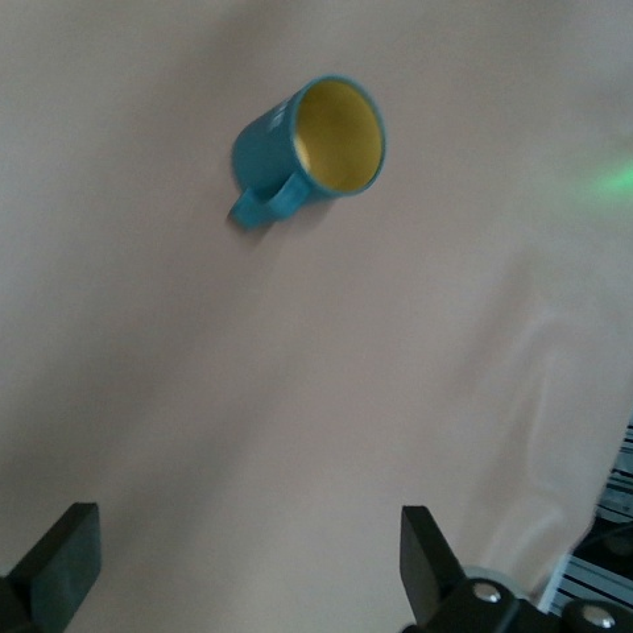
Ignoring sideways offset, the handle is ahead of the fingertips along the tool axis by 0.234 m.
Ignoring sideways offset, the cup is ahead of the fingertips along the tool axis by 0.273 m.
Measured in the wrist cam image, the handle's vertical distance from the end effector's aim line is 0.126 m up.
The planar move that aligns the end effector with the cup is 0.036 m to the right and 0.182 m up.
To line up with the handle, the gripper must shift left.
